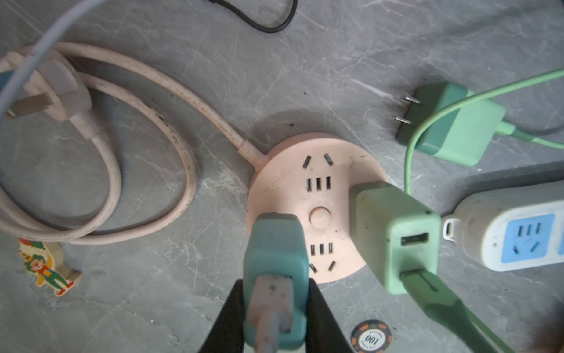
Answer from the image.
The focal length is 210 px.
The z-distance from the camera to point <137, 276> is 18 centimetres.
The range from the camera to point <80, 158> is 15 centimetres.
Comparing how far point <400, 130> and point <123, 348> are from the camera, the farther is point <123, 348>.
The straight-line distance between point <137, 276> and point <80, 158> is 10 centimetres.
The scene depth at point <426, 44> is 14 centimetres.
The 3D distance between point <400, 130> and point <426, 44> comes to 5 centimetres.
Going straight from point <253, 203> to point <194, 340> covers 16 centimetres.
Of point <194, 340> and point <253, 203>, the shallower in depth is point <253, 203>.
